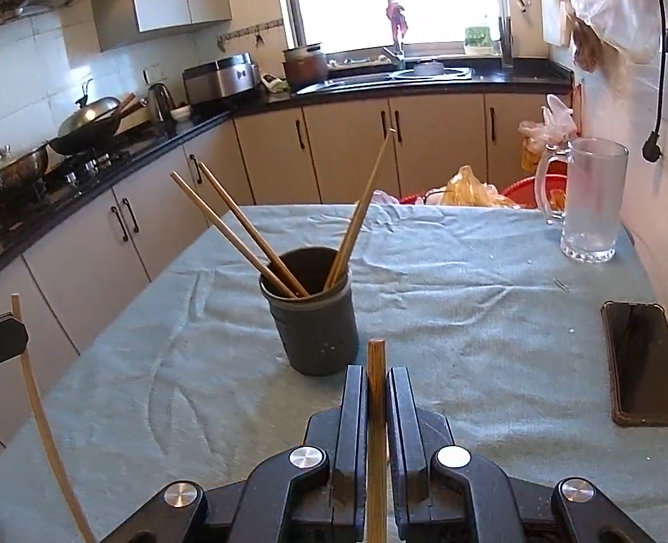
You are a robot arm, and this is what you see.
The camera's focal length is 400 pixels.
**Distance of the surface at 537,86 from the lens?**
1.199 meters.

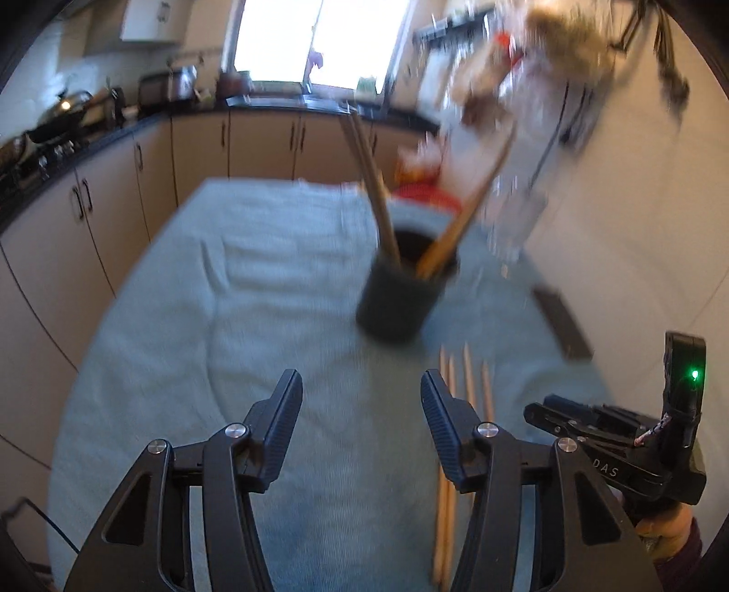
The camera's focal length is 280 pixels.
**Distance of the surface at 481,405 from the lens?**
0.258 meters.

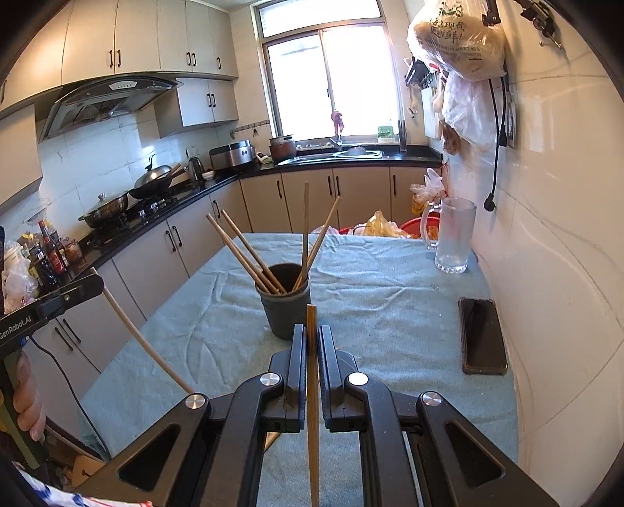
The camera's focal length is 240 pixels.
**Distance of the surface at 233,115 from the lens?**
1.813 meters.

